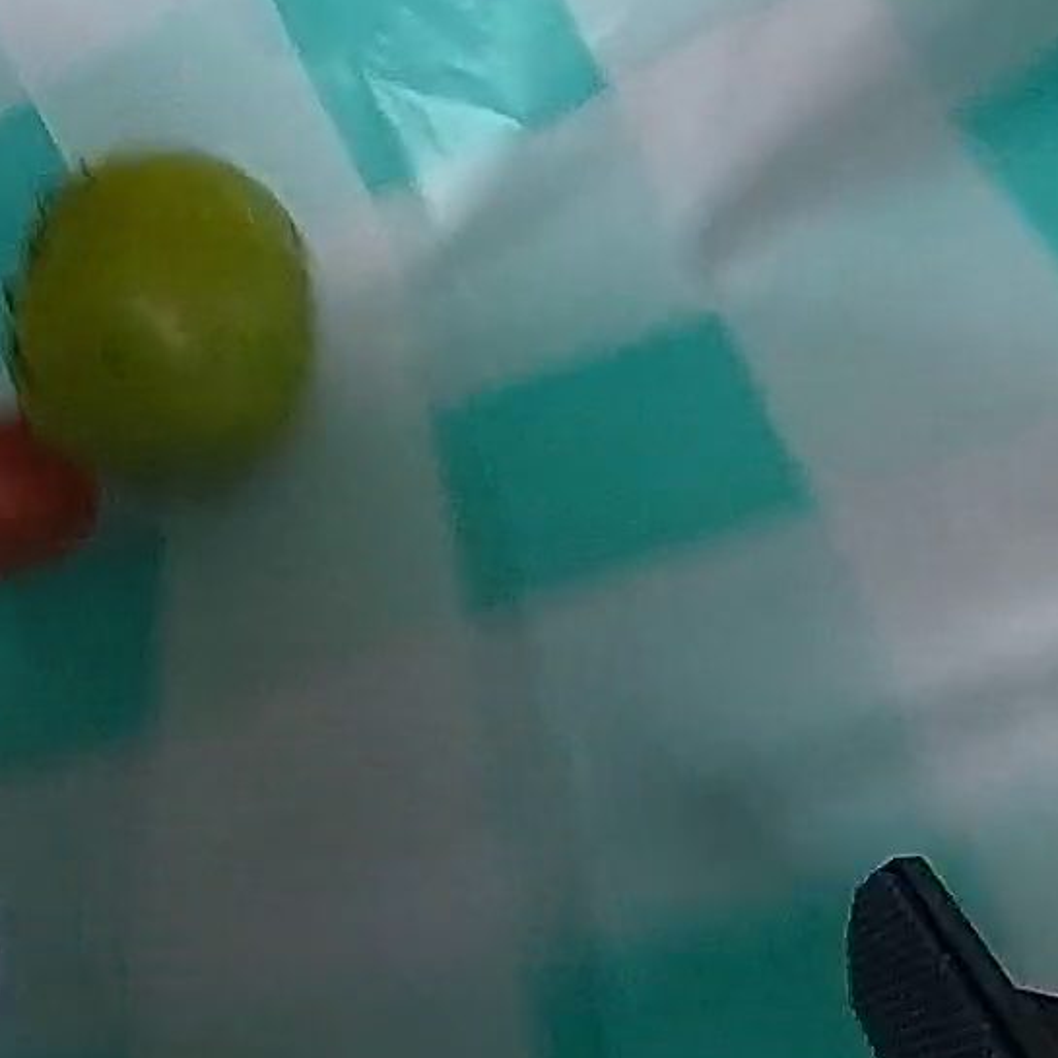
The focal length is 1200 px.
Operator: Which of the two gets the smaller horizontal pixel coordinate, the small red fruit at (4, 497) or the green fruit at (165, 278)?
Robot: The small red fruit.
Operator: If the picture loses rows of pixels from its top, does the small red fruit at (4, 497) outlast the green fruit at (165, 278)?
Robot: Yes.
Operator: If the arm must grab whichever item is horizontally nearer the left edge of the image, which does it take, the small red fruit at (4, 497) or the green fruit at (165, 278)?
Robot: The small red fruit.
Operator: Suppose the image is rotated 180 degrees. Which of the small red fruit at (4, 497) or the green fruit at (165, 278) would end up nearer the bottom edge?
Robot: The green fruit.
